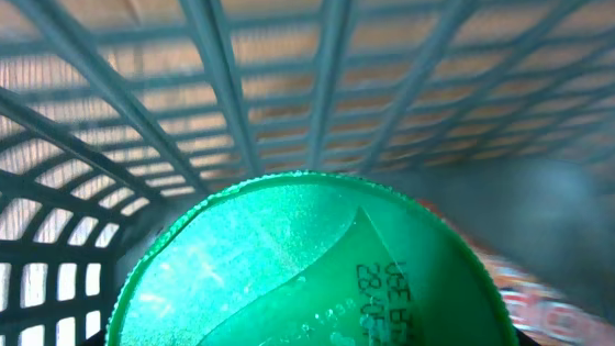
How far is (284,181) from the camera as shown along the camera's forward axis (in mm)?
60

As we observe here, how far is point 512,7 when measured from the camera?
109mm

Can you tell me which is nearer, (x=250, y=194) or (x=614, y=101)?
(x=250, y=194)

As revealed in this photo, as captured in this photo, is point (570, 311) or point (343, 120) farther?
point (570, 311)

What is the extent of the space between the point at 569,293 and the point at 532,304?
4.1 cm

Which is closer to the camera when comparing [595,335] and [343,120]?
[343,120]

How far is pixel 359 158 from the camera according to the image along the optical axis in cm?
22.3

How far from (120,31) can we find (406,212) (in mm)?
86

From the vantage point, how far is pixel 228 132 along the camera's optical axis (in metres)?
0.16

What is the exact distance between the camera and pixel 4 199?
148 millimetres

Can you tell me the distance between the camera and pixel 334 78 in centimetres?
13.2

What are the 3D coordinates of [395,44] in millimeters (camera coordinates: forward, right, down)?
(118, 29, -42)

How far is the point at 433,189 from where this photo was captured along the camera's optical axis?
0.886ft

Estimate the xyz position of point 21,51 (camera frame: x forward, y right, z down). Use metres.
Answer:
(0.095, -0.077, -0.033)

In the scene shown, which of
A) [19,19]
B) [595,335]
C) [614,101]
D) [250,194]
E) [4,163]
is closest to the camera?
[250,194]

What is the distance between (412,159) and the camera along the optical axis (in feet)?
0.79

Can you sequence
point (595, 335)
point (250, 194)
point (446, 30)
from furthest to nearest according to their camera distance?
point (595, 335)
point (446, 30)
point (250, 194)

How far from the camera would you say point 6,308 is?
0.16m

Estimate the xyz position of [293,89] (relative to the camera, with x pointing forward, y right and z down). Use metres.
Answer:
(0.136, -0.005, -0.031)

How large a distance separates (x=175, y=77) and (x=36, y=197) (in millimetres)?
103

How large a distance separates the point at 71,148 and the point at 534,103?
0.22 m
